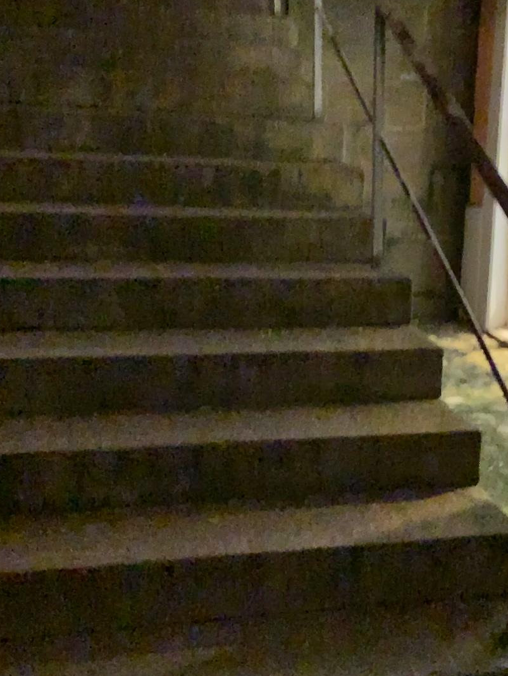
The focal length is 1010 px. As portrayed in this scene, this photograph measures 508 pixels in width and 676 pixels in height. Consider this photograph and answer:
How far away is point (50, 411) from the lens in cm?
279

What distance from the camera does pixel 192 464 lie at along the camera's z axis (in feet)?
8.86

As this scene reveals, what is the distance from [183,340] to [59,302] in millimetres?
402

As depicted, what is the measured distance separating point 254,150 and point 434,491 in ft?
5.58

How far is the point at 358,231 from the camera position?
3.63 metres

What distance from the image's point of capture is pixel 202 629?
7.71 ft

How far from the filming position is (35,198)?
3537 millimetres

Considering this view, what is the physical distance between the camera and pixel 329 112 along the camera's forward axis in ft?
13.4

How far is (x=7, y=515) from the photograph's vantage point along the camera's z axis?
255 centimetres

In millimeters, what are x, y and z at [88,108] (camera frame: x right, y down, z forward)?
(-651, -901, 3937)

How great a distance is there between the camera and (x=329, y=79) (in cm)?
428

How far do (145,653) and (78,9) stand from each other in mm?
3338

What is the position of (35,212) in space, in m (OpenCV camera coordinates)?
(-0.74, -0.43, 3.48)

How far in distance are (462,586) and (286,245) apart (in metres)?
1.42

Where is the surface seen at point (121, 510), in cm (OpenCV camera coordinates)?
(-33, 43, 258)

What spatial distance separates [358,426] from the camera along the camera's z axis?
112 inches
